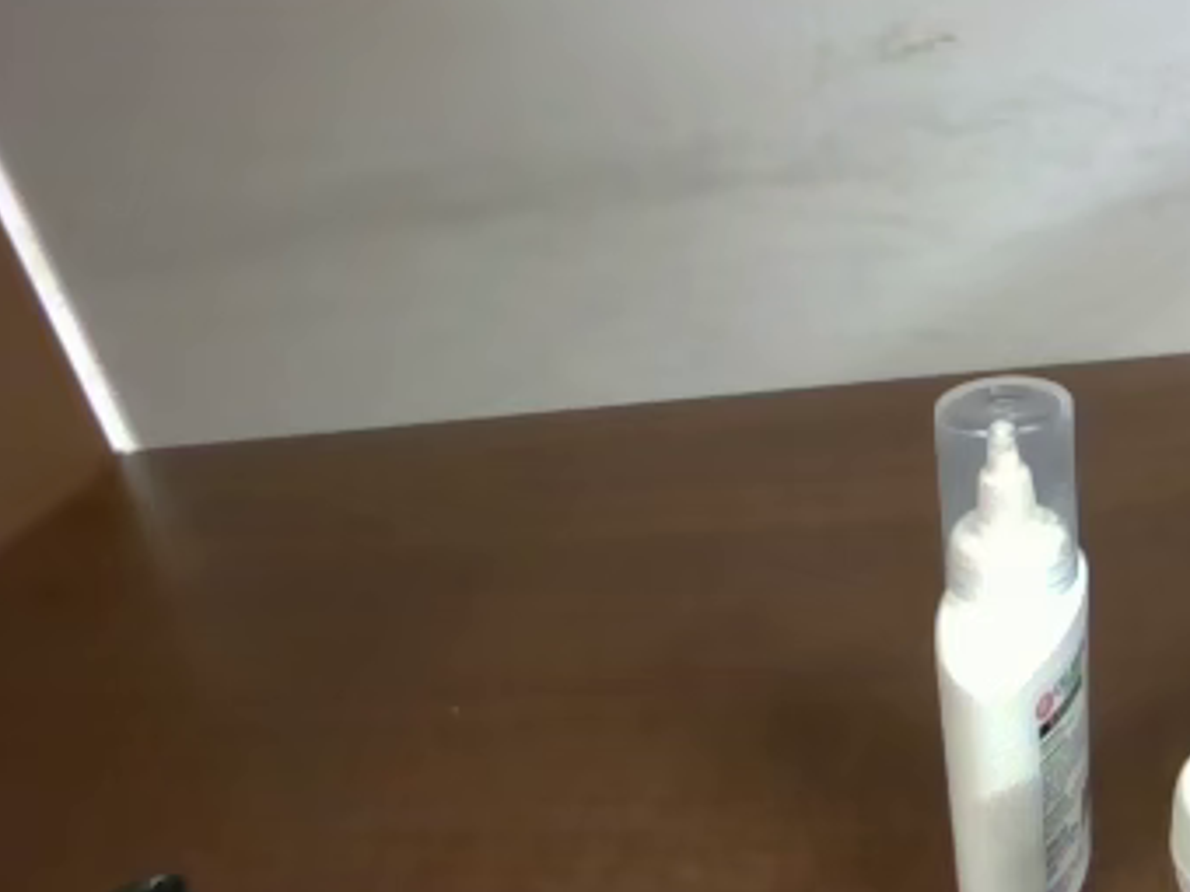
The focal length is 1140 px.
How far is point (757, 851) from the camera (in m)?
0.341
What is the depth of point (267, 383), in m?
0.714
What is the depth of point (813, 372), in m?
0.653
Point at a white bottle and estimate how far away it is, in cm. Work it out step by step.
Location: (1013, 610)
Opposite edges: (940, 663), (1087, 661)
Apparent size = √((1087 - 940)² + (663 - 661)²) = 147 px
Actual size ≈ 3.4 cm
Distance = focal length × actual size / apparent size = 1140 × 3.4 / 147 = 26.4 cm
